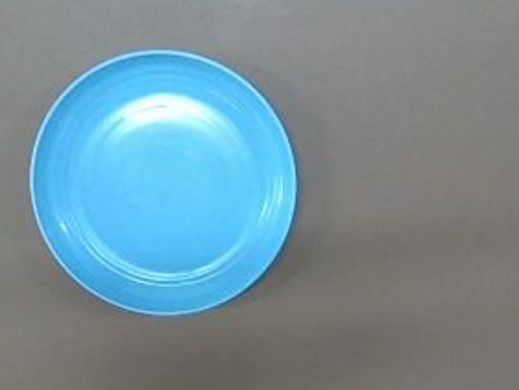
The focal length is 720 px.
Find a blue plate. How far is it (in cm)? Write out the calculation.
Pixel: (163, 174)
Edges: (30, 182), (294, 182)
Apparent size = 294 - 30 = 264 px
Physical size ~ 19.6 cm
Distance = focal length * physical size / apparent size = 720 * 19.6 / 264 = 53.5 cm
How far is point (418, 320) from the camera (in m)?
0.580
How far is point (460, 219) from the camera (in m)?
0.563
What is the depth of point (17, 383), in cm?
58.7
